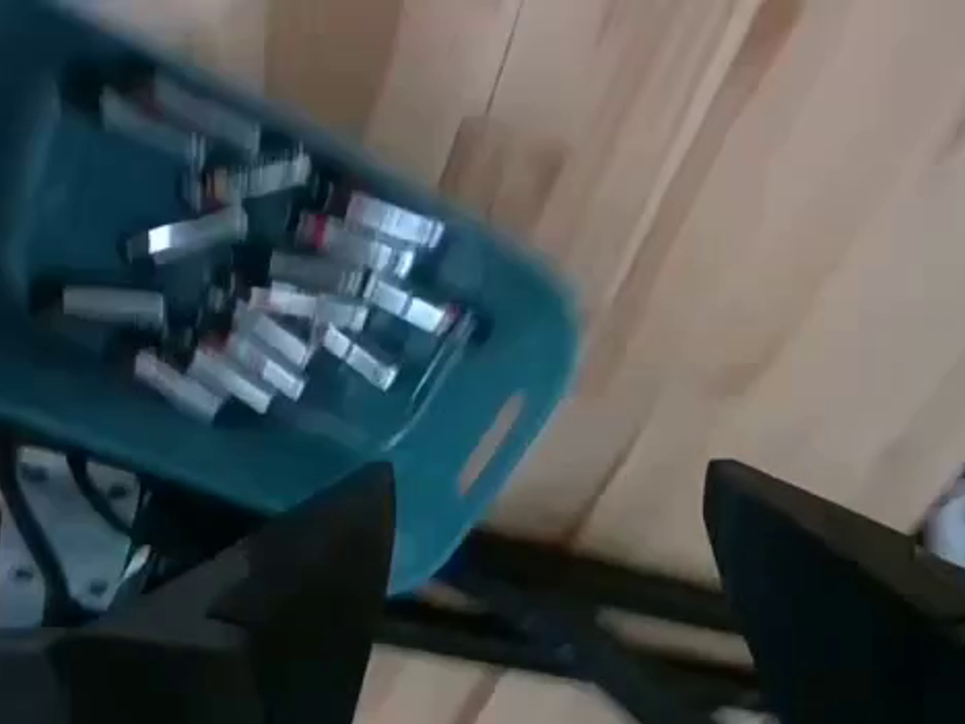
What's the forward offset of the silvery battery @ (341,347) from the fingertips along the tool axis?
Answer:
0.169 m
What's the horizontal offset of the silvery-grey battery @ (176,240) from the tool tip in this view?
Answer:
left: 0.132 m
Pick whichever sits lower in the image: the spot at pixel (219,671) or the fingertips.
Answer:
the spot at pixel (219,671)
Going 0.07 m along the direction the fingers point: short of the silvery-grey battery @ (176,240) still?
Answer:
yes
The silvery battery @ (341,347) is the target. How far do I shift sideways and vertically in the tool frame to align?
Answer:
left: 0.077 m / down: 0.028 m
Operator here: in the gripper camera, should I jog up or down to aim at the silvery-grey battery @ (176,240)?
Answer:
up
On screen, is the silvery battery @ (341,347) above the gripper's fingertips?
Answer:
yes
